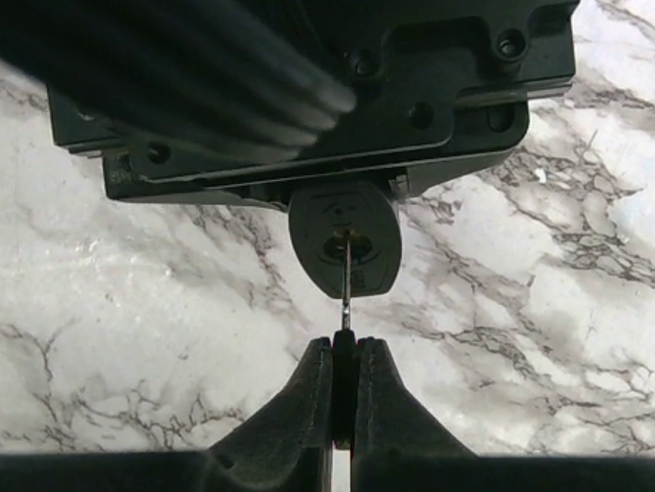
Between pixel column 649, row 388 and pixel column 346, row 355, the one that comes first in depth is pixel column 346, row 355.
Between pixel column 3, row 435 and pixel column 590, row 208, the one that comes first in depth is pixel column 3, row 435.
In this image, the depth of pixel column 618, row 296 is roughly 0.282 m.
